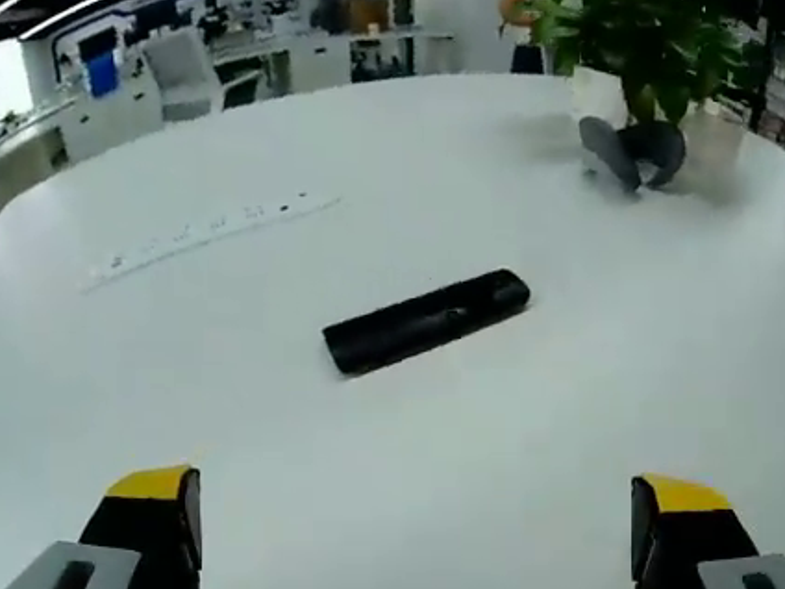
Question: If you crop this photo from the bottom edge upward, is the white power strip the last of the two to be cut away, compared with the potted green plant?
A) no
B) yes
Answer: A)

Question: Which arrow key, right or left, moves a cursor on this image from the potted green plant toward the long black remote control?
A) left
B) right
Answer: A)

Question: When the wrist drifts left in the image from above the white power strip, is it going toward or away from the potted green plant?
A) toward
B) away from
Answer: B)

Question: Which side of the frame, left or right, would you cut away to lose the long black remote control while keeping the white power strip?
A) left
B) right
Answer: B)

